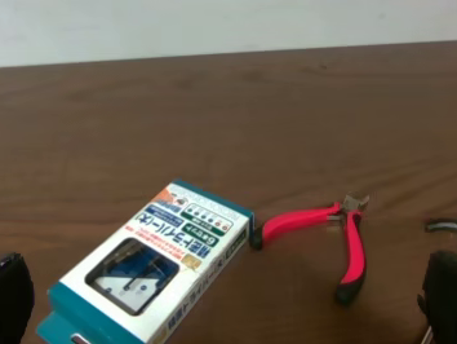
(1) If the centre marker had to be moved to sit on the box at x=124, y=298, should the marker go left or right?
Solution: left
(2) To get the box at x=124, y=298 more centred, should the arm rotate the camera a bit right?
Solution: no
